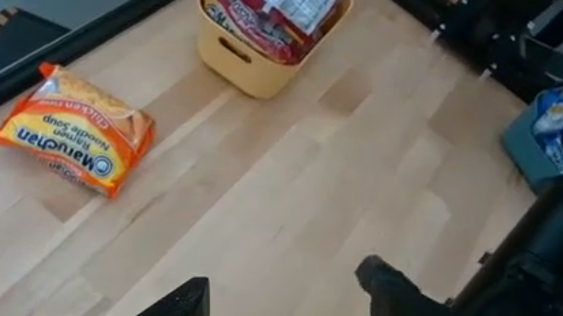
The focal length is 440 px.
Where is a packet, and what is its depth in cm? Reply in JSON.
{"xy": [82, 131], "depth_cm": 43.4}
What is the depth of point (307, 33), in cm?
51.5
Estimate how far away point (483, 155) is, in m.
0.65
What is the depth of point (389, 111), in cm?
63.7
